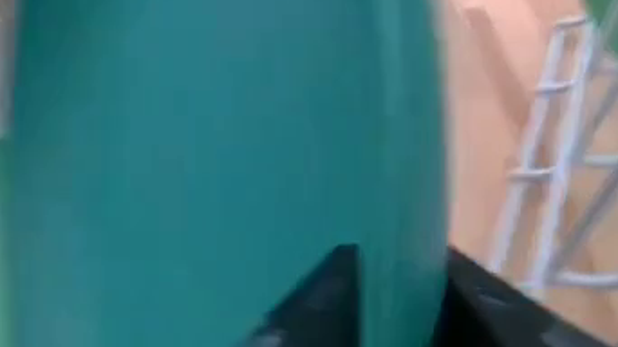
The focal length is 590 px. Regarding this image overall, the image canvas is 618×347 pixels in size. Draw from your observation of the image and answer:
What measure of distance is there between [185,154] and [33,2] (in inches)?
3.79

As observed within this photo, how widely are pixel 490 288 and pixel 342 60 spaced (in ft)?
0.204

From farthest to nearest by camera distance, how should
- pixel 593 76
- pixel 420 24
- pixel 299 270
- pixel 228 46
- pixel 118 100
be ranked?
1. pixel 593 76
2. pixel 118 100
3. pixel 228 46
4. pixel 299 270
5. pixel 420 24

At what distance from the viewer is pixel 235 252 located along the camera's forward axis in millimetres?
151

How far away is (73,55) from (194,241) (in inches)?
3.56

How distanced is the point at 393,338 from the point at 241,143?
83mm

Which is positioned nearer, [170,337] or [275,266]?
[275,266]

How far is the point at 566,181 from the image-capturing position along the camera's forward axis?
305 mm

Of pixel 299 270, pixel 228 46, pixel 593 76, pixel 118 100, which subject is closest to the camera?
pixel 299 270

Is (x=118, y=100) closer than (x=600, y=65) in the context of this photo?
Yes

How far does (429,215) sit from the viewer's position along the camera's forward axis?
8.6cm

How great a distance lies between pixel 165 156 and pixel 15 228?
84 mm

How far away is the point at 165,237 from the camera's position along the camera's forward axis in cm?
17.4

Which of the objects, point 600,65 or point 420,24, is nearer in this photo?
point 420,24

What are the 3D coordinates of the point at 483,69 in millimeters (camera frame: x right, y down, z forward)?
(116, -69, 386)

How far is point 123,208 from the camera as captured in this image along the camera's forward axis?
7.48 inches

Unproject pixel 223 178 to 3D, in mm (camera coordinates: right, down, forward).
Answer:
(-23, 1, 157)

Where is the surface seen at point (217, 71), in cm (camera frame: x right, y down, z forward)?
(-2.5, -2.8, 16.1)

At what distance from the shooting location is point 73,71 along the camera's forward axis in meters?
0.209

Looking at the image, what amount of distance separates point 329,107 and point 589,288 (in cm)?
19.4

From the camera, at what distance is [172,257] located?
0.170m

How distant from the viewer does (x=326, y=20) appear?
0.131 m

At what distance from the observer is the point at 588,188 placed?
0.303m
